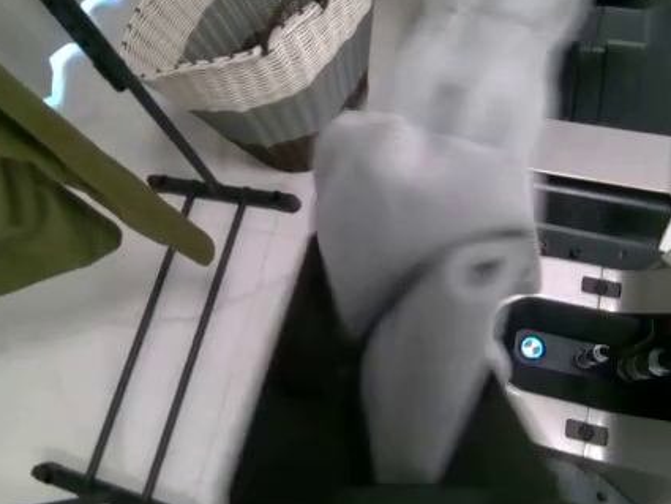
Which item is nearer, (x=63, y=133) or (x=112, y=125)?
(x=63, y=133)

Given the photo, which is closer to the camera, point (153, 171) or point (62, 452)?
point (62, 452)

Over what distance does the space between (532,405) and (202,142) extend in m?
1.165

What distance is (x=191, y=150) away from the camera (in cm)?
108.4

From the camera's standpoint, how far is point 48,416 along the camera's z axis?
3.813 ft

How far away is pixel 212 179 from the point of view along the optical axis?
1208mm

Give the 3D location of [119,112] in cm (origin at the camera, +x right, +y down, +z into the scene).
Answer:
(-61.4, -39.4, 143.2)

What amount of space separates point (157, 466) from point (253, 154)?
73.8 cm

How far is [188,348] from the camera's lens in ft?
3.821

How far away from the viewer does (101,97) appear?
1.462 m

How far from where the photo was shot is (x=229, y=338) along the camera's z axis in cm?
115.8

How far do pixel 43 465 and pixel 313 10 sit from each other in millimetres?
1093

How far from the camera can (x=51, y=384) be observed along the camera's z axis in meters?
1.189

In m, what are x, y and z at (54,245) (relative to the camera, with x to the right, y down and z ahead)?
(-0.392, -0.009, 0.699)

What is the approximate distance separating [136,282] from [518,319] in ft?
3.476

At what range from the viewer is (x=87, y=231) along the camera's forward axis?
71.4cm

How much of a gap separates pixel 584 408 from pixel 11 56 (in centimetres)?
157.4

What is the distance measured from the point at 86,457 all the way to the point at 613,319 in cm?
113.7

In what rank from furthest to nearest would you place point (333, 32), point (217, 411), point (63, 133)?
point (217, 411) → point (333, 32) → point (63, 133)

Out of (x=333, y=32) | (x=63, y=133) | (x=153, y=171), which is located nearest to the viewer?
(x=63, y=133)

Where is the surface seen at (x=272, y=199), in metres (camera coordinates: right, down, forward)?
(-0.153, -0.126, 1.244)

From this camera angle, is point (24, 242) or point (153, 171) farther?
point (153, 171)

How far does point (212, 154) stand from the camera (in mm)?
1327
